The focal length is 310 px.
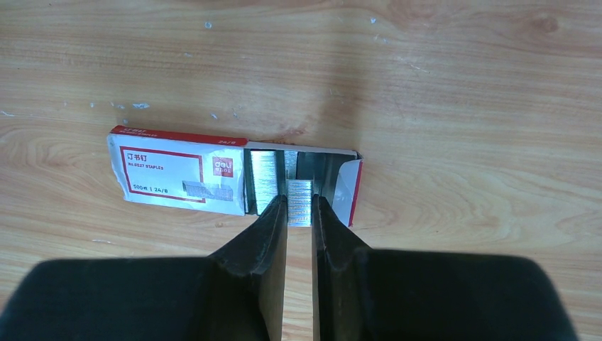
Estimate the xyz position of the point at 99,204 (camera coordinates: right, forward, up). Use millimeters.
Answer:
(-119, 182, -21)

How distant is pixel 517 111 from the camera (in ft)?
0.422

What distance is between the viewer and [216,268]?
0.130 ft

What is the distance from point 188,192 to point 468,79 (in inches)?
5.45

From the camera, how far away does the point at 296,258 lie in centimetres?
18.0

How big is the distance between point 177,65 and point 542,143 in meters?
0.167

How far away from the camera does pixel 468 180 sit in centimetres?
14.5

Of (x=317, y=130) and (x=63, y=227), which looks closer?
(x=317, y=130)

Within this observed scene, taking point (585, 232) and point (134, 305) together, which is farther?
point (585, 232)

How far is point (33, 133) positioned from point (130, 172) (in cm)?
6.7

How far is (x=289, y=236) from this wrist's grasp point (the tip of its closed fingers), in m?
0.032

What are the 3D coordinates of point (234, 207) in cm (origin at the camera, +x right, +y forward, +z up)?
(-3.2, 15.5, -1.9)

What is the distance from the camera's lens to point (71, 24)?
138mm

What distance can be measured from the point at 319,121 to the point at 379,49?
0.040m

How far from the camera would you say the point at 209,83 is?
141 mm

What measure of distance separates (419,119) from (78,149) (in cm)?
17.9

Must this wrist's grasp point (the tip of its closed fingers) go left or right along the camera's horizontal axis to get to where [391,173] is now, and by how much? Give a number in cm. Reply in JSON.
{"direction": "right", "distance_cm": 5.2}

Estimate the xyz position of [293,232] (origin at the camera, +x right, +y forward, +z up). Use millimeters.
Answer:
(-2, 173, -36)

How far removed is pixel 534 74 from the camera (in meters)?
0.122

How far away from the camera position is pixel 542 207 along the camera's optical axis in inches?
5.72

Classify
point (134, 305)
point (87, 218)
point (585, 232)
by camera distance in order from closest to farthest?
1. point (134, 305)
2. point (585, 232)
3. point (87, 218)

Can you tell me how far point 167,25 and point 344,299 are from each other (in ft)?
0.442

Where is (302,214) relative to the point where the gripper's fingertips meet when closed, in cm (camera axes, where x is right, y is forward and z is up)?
(0.8, 0.0, -0.4)

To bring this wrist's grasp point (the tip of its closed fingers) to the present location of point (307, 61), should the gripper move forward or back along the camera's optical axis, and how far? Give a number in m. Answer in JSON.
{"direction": "back", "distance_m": 0.018}

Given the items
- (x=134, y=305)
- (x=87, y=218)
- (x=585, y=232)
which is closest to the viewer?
(x=134, y=305)

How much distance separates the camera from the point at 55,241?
0.202 metres

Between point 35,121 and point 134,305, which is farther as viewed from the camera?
point 35,121
